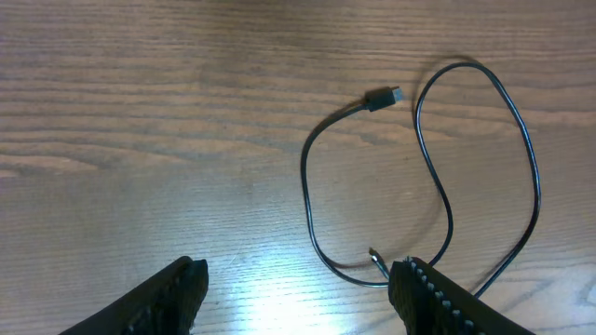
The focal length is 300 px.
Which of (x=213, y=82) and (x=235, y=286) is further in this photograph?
(x=235, y=286)

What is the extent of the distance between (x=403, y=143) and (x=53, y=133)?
12.51 inches

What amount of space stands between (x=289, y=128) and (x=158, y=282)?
223 millimetres

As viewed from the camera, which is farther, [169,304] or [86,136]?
[86,136]

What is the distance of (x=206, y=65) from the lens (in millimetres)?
268

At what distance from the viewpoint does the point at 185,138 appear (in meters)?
0.270

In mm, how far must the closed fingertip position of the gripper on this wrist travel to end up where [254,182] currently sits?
195

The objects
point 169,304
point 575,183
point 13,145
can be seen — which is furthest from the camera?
point 575,183

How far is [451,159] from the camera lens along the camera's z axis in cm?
32.1

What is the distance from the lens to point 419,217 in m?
0.320

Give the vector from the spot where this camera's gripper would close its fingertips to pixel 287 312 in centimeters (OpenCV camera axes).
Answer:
(-1.2, 11.1, 20.8)

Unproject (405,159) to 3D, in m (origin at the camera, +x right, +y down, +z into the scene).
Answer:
(0.108, -0.009, 0.311)

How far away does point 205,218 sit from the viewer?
28.0 cm

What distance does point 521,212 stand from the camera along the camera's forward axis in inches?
13.53

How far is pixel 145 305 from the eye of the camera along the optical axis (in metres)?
0.066

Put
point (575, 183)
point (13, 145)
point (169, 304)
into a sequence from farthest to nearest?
point (575, 183)
point (13, 145)
point (169, 304)

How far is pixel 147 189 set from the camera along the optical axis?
0.880ft

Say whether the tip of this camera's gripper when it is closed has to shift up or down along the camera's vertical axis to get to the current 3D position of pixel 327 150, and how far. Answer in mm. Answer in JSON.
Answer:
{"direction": "up", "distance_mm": 51}

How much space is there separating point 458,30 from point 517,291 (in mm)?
306

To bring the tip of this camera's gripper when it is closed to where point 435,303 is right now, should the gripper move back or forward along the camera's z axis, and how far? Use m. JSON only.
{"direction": "back", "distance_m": 0.022}

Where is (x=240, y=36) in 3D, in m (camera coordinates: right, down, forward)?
(-0.054, -0.118, 0.271)

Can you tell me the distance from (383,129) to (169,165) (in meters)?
0.206

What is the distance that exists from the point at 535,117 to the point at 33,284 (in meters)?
0.523

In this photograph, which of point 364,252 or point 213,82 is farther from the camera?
point 364,252

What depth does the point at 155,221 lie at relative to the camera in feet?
0.893

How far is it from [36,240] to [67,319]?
76mm

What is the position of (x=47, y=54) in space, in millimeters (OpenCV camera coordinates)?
(-207, -93, 245)
